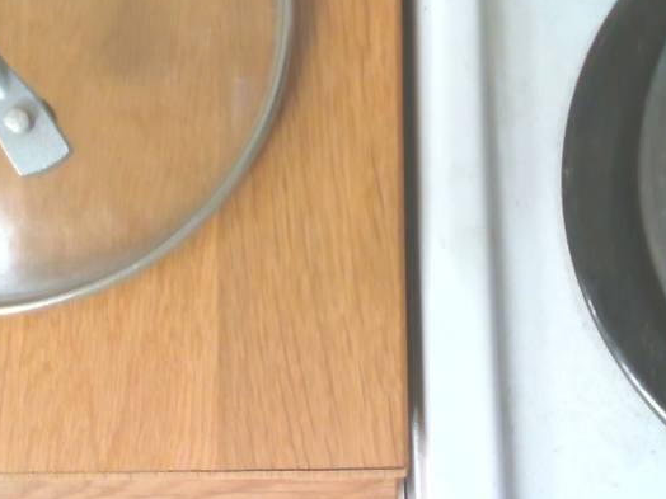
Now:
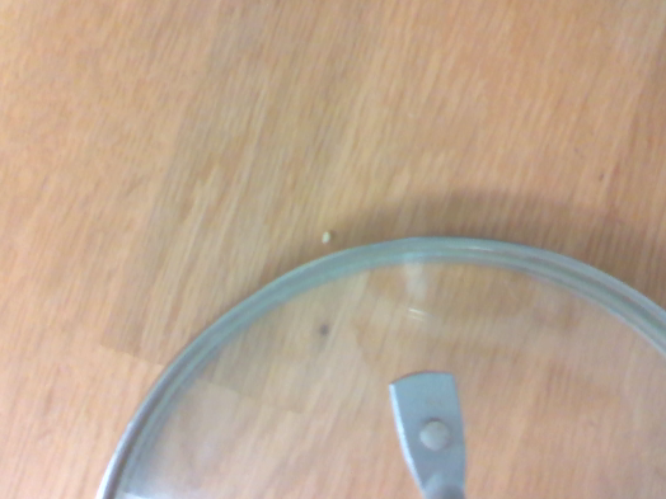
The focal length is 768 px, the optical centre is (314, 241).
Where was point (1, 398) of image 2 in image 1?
out of view
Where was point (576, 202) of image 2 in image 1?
out of view
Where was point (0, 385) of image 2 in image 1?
out of view
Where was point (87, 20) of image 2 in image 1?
out of view
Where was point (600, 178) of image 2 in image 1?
out of view
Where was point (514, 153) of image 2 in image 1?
out of view
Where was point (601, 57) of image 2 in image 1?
out of view
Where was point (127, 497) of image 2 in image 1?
out of view
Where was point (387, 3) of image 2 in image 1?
out of view
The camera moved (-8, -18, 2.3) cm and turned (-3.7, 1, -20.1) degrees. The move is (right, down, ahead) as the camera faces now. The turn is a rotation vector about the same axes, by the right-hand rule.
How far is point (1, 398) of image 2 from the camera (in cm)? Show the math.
Same point in image 1: out of view, so can't triangulate
Estimated depth ~ 18.0 cm
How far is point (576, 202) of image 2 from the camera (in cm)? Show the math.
Same point in image 1: out of view, so can't triangulate
Estimated depth ~ 18.5 cm
